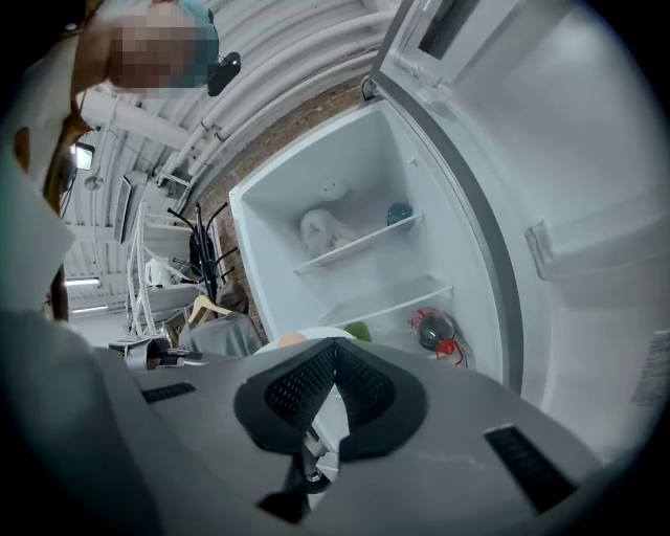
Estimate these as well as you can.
Q: Tell me the distance from the viewpoint to the spot at <316, 187>. [millimeters] Reply in plain English.
A: It's roughly 457 millimetres from the lens.
Q: Tell me the distance from the viewpoint to the spot at <332, 139>. [millimeters] Reply in plain English.
A: It's roughly 303 millimetres from the lens.
Q: Tell me the distance from the viewpoint to the spot at <474, 254>. [millimeters] Reply in plain English.
A: It's roughly 209 millimetres from the lens.
Q: Tell me the distance from the viewpoint to the spot at <200, 252>. [millimeters] Reply in plain English.
A: It's roughly 597 millimetres from the lens.
Q: Tell me the distance from the viewpoint to the spot at <310, 231>. [millimeters] Reply in plain English.
A: It's roughly 555 millimetres from the lens.
Q: Tell me the distance from the viewpoint to the spot at <271, 133>. [millimeters] Reply in plain English.
A: It's roughly 1014 millimetres from the lens.
